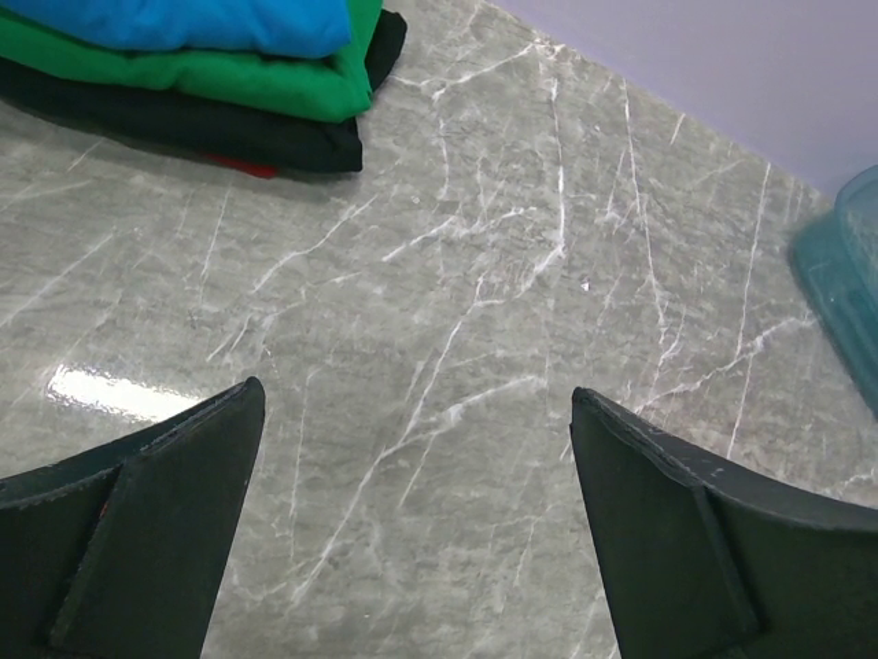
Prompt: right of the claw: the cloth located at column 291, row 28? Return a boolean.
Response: False

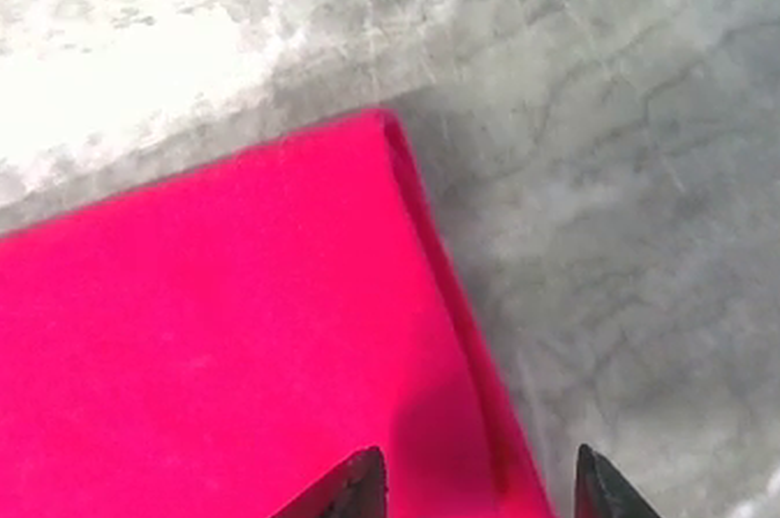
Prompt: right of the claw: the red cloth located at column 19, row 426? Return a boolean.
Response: False

